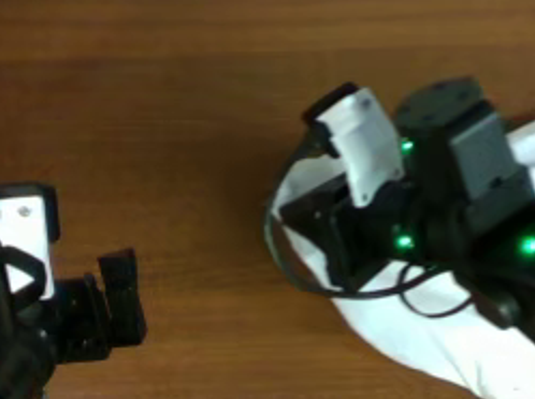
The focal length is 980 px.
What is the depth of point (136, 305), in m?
0.691
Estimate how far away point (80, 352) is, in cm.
68.1
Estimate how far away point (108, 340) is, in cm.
68.6
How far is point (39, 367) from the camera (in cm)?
62.3
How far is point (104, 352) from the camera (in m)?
0.680
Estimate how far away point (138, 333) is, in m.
0.696
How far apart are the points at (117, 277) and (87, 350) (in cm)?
5.4
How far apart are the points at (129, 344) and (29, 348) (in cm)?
9.3
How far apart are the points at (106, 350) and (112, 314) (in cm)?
2.7
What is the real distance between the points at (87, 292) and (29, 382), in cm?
7.9
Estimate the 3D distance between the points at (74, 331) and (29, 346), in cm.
5.6
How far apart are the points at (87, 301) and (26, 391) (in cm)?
8.3
